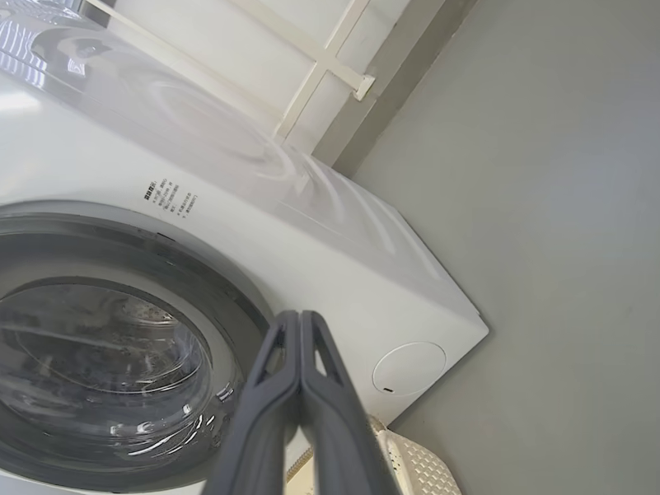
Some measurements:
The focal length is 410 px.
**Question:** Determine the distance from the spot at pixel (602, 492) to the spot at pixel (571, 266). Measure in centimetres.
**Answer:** 25.5cm

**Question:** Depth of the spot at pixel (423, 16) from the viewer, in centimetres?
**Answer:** 107.4cm

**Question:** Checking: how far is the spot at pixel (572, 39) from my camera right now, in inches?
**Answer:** 27.8in

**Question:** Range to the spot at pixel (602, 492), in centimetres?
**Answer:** 40.4cm

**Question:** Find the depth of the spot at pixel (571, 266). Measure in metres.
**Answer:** 0.537m

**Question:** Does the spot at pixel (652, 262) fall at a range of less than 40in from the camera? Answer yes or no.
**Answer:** Yes

